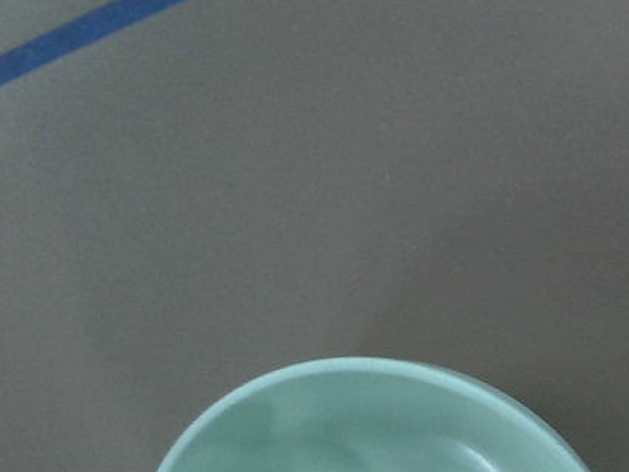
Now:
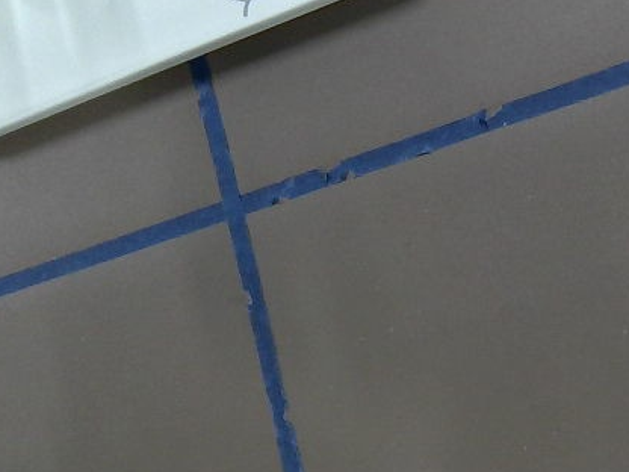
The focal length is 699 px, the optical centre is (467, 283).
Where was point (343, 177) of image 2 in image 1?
out of view
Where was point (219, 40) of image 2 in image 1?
out of view
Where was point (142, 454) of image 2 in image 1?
[626, 171]
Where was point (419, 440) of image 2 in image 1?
out of view
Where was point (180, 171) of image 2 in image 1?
out of view
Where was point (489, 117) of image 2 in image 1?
out of view
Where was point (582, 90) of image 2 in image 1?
out of view
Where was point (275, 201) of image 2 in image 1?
out of view
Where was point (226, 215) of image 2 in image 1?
out of view
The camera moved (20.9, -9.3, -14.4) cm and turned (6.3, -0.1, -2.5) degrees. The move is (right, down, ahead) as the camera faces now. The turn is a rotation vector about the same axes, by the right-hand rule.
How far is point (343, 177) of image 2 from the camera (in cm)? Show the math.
Match in image 1: out of view, so can't triangulate
Depth ≈ 32.8 cm
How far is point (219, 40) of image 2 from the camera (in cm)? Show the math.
Match in image 1: out of view, so can't triangulate
Depth ≈ 33.8 cm
